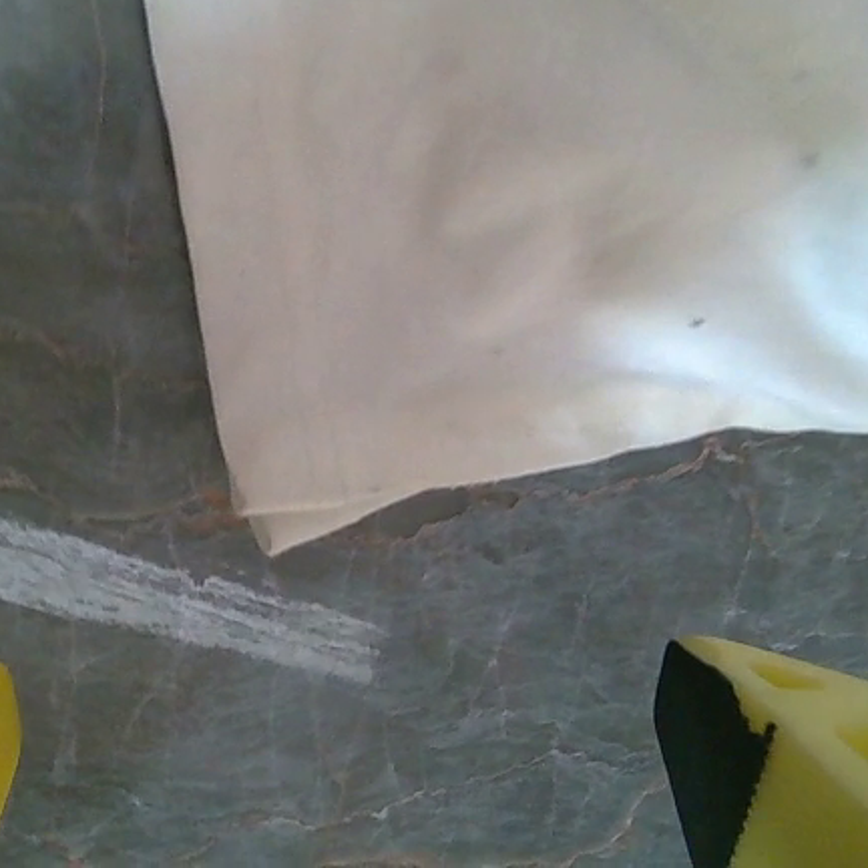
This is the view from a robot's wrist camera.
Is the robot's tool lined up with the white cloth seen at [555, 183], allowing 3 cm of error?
no
